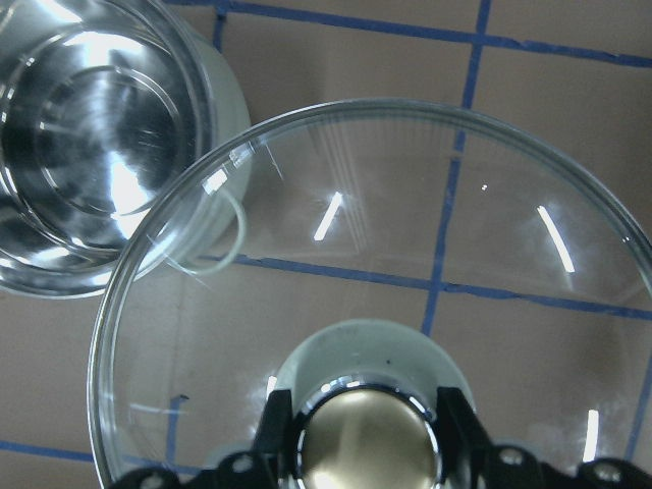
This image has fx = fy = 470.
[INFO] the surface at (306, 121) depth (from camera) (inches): 8.1
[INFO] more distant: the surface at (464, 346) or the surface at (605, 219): surface at (464, 346)
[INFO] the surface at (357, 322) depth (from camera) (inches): 6.6
